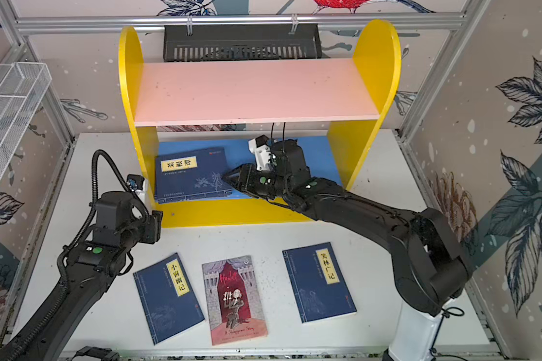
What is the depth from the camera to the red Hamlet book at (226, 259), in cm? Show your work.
Edge pixels: (201, 263), (251, 255)
Physical size ≈ 13.2 cm
Apparent size = √((251 - 201)² + (263 - 255)²) = 51 px
Focal length ≈ 350 px
Depth = focal length × physical size / apparent size = 350 × 13.2 / 51 = 90.6 cm
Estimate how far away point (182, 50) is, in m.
0.952
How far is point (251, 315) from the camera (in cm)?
83.1
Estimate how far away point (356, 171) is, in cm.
83.9
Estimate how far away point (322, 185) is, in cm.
70.3
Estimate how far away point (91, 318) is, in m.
0.844
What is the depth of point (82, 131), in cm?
124.7
